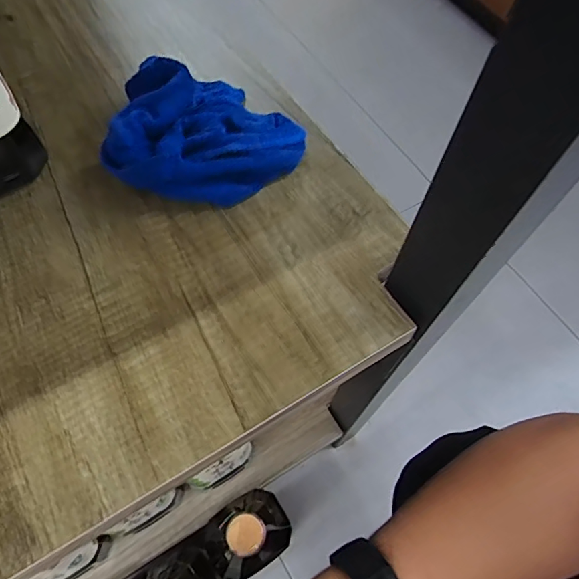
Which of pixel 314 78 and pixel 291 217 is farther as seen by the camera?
pixel 314 78

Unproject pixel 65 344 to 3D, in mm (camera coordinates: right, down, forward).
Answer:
(-129, 32, 267)

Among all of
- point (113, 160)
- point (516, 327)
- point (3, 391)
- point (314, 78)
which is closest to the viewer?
point (3, 391)

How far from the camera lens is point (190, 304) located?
0.280m

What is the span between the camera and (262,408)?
0.252 m

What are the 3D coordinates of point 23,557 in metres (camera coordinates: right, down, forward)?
(-0.124, 0.125, 0.218)

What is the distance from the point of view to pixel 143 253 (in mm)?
296

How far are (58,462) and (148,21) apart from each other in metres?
0.364

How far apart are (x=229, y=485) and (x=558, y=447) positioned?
0.380 meters

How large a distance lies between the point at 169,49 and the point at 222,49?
0.045 meters

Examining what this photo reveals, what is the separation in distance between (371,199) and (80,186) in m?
0.201

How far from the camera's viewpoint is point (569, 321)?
31.66 inches

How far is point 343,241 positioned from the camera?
303 millimetres

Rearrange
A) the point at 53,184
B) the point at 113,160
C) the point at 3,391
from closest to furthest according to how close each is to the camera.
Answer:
1. the point at 3,391
2. the point at 113,160
3. the point at 53,184

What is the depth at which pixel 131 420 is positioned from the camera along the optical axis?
0.247 meters

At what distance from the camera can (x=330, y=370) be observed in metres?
0.261

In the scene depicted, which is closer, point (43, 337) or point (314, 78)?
point (43, 337)

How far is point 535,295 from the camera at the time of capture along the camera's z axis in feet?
2.717

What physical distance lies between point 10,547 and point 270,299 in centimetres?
17.8

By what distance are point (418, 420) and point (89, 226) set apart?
1.941ft

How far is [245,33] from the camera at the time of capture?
1255 millimetres

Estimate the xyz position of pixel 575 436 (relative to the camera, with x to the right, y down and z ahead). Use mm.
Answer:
(178, 92, 289)
